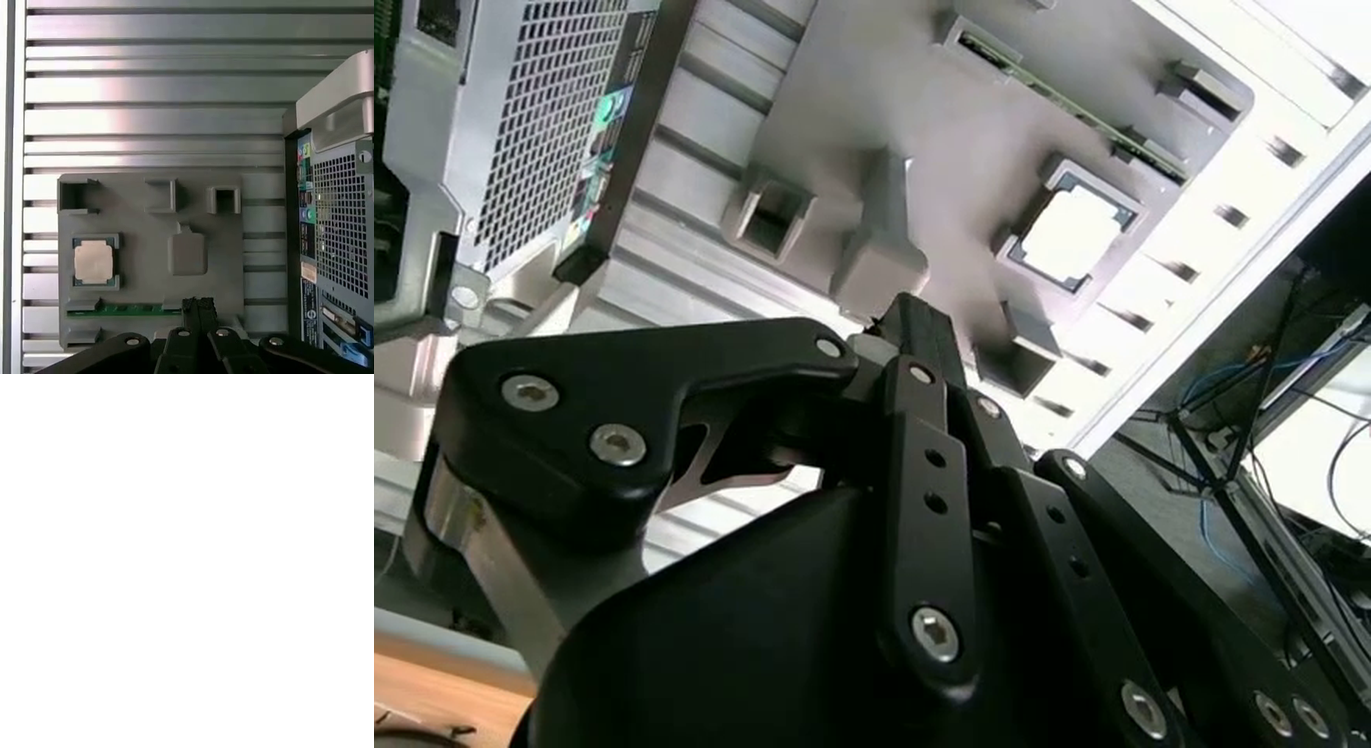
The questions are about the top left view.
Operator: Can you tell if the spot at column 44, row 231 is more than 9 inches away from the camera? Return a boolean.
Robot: True
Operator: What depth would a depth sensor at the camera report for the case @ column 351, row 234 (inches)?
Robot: ~10.0 inches
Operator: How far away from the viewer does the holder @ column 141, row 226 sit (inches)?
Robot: ~14.3 inches
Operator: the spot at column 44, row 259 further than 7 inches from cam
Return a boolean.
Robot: True
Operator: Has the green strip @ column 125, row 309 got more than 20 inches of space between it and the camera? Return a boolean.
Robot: False
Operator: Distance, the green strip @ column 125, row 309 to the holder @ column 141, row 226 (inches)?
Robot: ~3.7 inches
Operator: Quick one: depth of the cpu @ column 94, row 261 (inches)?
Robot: ~13.6 inches
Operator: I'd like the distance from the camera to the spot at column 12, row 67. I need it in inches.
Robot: ~14.9 inches
